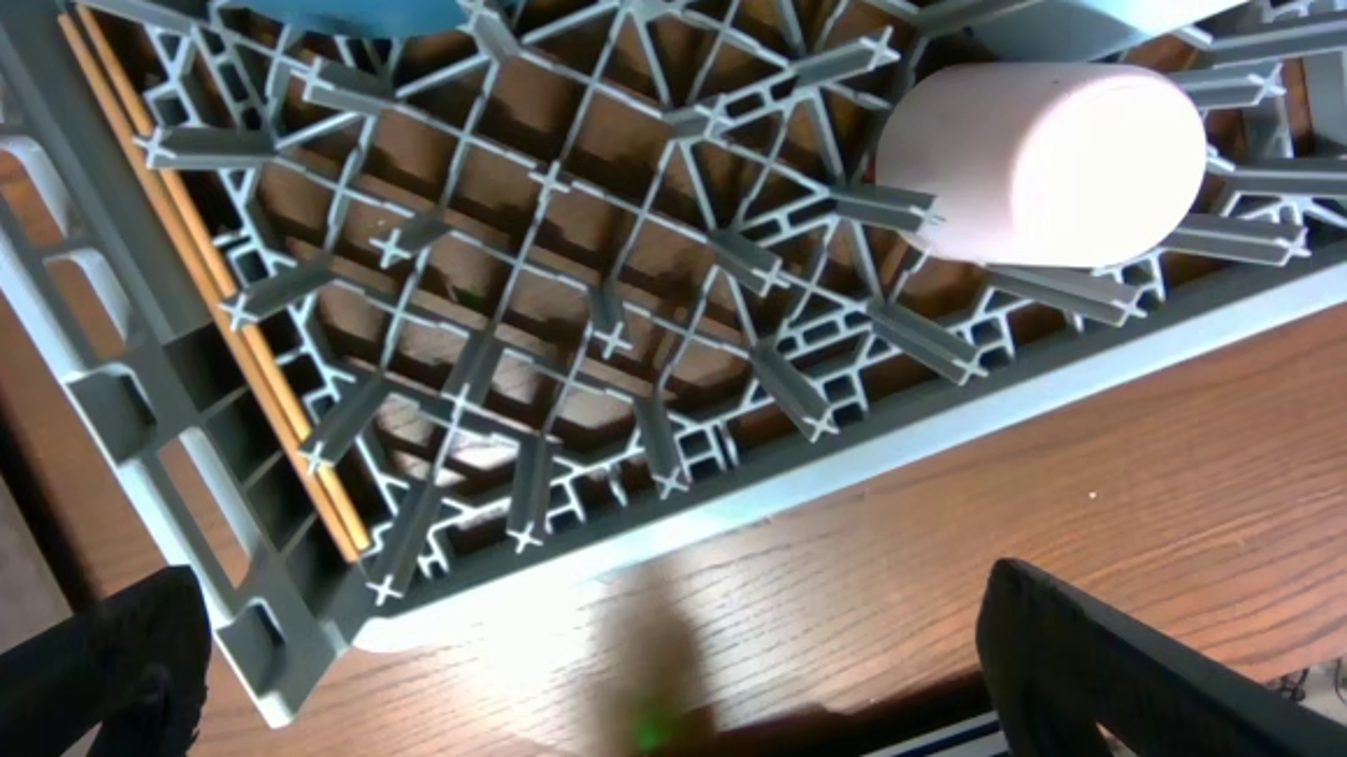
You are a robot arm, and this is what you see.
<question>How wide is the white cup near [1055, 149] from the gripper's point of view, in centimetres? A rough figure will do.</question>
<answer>6 centimetres.</answer>
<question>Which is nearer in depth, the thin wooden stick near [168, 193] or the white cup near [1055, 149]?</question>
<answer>The white cup.</answer>
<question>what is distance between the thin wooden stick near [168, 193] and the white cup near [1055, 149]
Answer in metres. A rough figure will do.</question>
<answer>0.31 metres.</answer>
